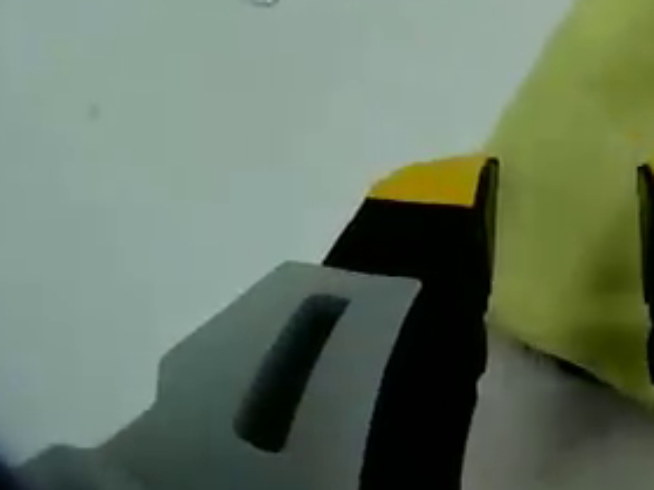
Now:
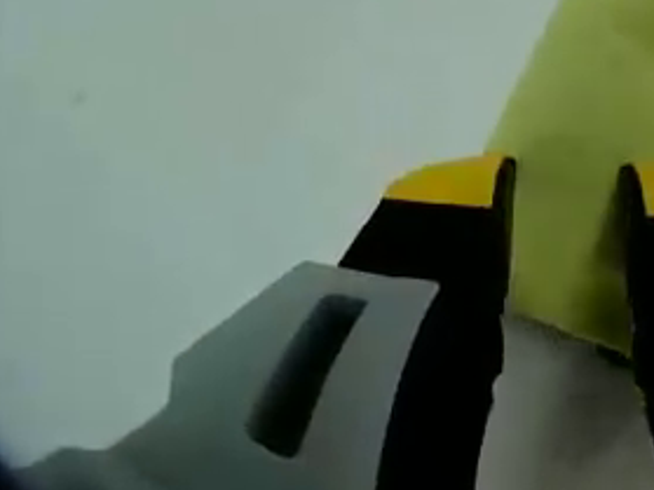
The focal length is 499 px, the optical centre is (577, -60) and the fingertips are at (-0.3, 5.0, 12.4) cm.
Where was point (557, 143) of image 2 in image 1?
[526, 188]
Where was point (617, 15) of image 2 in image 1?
[585, 79]
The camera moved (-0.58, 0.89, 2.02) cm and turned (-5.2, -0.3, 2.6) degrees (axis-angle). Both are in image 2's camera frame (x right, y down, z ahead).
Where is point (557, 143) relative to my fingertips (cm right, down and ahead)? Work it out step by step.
Match in image 1: (526, 188)
Lens distortion: large, but it mostly cancels out here
With the camera's turn undone = (526, 188) rotated by (5.2, 0.3, -2.6) degrees = (540, 136)
Shift in x = 540 - 557 = -17 px
Pixels from centre = 540 - 577 = -37 px
Depth = (focal length * move right - pixels from centre * move ahead) / shift = (499 * (-0.58) - (-37) * 2.02) / (-17) = (-289.42 - (-74.74)) / (-17) = -214.68 / (-17) = 12.6 cm
Right of the camera ~ -0.5 cm
Down from the camera ~ 5.4 cm
From the fingertips = (right, down, depth) - fingertips = (-0.5, 5.4, 12.6) - (-0.3, 5.0, 12.4) = (-0.2, 0.4, 0.2) cm
Would the fingertips close on that exact spot? yes
